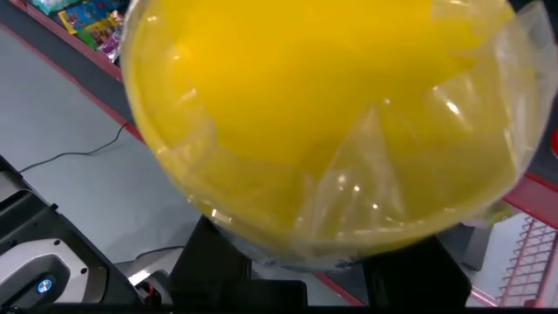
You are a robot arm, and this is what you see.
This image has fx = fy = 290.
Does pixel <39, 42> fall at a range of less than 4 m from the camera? yes
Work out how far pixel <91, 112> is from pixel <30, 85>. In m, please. 0.46 m
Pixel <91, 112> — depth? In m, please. 1.47 m
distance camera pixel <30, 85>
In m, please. 1.58 m
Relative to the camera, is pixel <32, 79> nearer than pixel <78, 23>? no
